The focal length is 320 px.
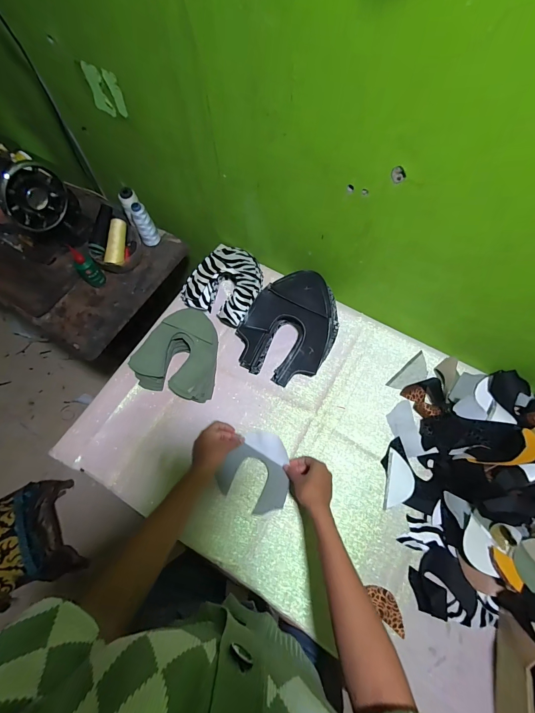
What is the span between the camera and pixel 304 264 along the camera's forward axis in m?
0.724

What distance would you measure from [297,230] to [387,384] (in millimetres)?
376

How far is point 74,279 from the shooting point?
2.619 feet

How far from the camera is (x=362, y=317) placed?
740mm

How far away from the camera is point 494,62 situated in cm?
31.0

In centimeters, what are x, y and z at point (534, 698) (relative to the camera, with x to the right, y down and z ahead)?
(35.7, 45.8, 41.9)

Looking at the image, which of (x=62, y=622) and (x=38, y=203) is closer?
(x=62, y=622)

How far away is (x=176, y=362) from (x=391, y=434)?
0.483 meters

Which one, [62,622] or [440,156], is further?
[440,156]

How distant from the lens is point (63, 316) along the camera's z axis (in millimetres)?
758

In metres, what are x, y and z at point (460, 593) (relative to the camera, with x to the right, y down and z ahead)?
(0.331, 0.405, 0.537)

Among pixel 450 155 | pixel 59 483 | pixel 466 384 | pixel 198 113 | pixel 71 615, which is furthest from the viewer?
pixel 59 483

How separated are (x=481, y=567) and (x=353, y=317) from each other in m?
0.513

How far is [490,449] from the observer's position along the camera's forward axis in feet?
2.014

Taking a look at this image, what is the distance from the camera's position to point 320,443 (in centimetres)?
63.8

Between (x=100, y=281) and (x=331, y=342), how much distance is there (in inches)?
23.04

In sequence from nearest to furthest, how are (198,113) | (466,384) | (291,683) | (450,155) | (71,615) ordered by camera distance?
(291,683)
(71,615)
(450,155)
(198,113)
(466,384)

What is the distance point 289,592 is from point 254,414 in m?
0.321

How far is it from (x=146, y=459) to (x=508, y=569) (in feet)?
2.164

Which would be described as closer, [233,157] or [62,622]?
[62,622]

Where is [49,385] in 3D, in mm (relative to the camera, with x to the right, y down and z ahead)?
(-1043, 138, 1496)

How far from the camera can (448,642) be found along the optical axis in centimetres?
51.7

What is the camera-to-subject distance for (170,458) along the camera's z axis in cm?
63.5
